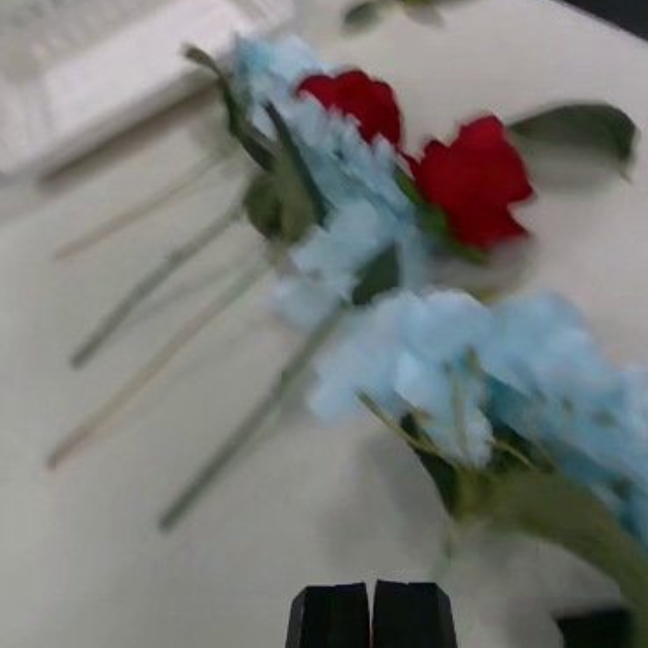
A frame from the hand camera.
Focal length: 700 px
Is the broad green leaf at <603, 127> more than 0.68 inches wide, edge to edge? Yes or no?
yes

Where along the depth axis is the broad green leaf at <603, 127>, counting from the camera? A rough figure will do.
The picture puts the broad green leaf at <603, 127> at a depth of 19 inches.

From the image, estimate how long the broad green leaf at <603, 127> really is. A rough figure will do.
Physically, the broad green leaf at <603, 127> is about 3 inches in length.

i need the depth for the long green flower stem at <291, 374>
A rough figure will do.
From the lens, the long green flower stem at <291, 374> is about 17 inches away.

